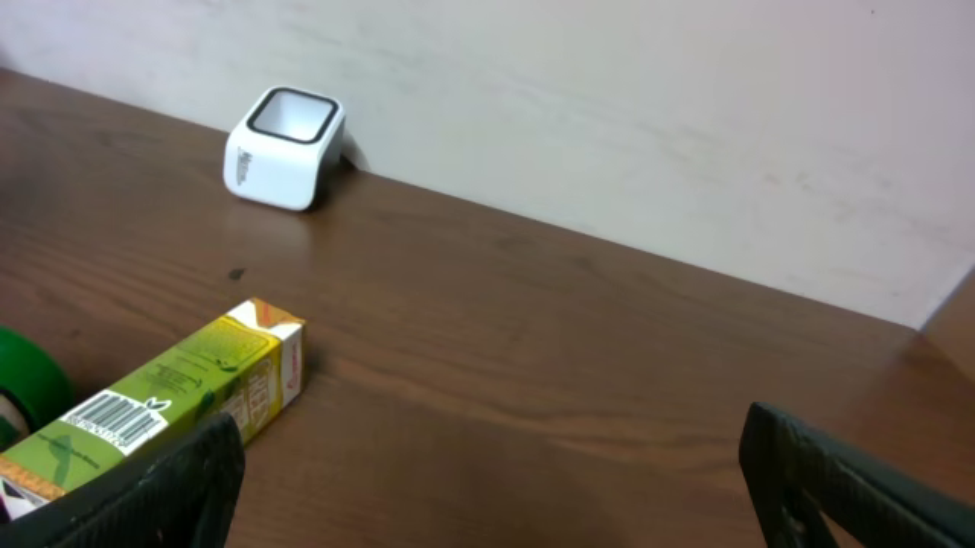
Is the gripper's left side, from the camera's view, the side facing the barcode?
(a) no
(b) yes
(b)
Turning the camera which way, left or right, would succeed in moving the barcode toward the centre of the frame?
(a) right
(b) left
(b)
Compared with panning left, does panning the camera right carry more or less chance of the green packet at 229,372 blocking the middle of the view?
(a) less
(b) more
(a)
